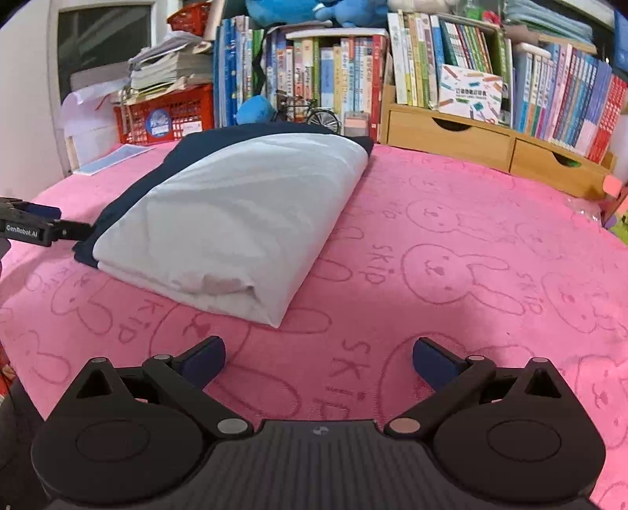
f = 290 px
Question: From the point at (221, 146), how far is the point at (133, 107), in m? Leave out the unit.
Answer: 0.524

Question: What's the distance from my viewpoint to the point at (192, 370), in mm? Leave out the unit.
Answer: 95

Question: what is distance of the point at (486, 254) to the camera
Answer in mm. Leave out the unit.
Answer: 230

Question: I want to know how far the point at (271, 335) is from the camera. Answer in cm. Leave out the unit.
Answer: 16.1

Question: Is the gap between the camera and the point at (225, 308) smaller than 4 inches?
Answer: Nope.

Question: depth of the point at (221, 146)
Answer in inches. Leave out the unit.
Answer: 12.1

